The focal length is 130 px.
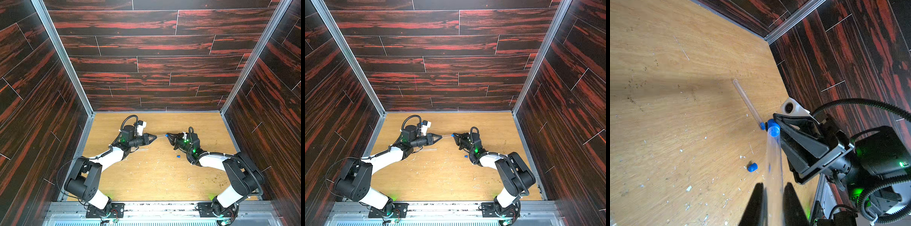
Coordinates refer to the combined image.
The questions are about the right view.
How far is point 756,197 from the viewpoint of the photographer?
0.239 ft

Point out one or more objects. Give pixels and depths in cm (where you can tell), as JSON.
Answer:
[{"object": "clear test tube", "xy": [774, 158]}, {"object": "loose stopper", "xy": [752, 167], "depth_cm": 31.8}, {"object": "blue stopper", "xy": [762, 126]}]

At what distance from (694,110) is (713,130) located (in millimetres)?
52

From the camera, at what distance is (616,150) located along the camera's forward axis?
6.92 inches

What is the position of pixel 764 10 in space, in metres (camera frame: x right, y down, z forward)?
(0.017, -0.377, 0.525)

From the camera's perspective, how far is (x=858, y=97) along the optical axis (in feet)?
1.82

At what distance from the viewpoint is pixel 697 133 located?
0.842 feet

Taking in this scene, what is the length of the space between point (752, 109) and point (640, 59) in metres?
0.25

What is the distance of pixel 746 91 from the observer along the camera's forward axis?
16.30 inches

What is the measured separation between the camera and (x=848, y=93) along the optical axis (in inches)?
22.57

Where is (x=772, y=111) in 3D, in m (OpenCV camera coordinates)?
(0.047, -0.003, 0.499)

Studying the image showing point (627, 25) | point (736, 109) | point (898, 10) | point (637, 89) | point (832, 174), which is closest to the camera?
point (832, 174)

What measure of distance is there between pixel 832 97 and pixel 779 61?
1.070 ft

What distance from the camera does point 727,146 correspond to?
29.6cm

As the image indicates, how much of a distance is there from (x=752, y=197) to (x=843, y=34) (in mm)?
705

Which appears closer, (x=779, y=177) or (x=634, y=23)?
(x=779, y=177)

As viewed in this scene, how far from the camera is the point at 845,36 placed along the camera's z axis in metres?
0.55

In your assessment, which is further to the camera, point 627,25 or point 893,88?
point 893,88
